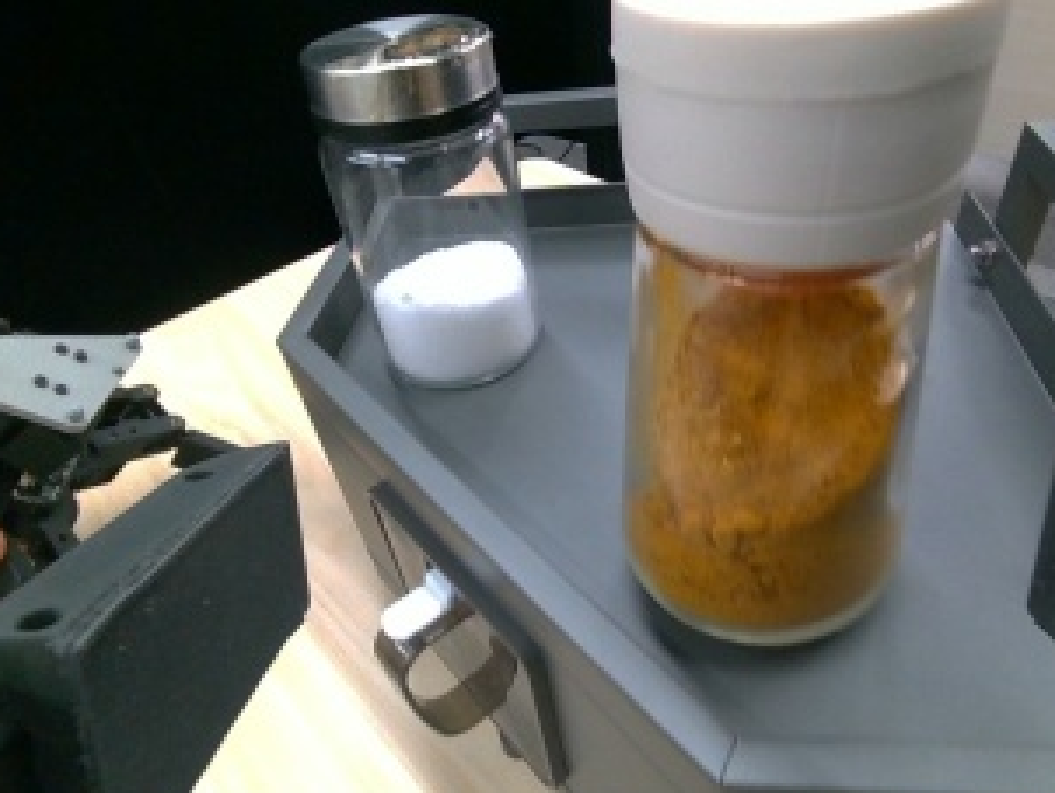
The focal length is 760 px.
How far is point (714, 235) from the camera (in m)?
0.118
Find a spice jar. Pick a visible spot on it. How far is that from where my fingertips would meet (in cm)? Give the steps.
Where the fingertips would meet: at (656, 463), depth ≈ 11.2 cm
Spice jar: at (399, 75), depth ≈ 20.2 cm
Forward = object depth - fingertip depth = 20.2 - 11.2 = 9.0 cm
Right of the fingertips ≈ -6.1 cm
Down from the fingertips ≈ -9.9 cm
Straight-line distance = √(forward² + right² + down²) = √(9.0² + (-6.1)² + (-9.9)²) = 14.7 cm
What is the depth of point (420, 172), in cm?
21.9
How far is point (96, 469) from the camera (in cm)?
35.6
